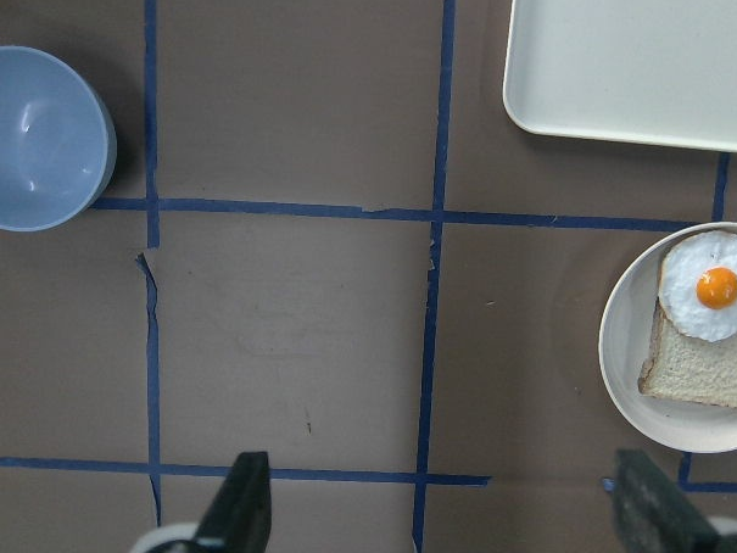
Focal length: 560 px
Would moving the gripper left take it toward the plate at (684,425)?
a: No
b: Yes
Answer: a
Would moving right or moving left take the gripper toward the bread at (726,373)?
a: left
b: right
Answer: b
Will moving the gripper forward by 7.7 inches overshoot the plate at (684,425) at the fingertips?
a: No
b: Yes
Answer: a
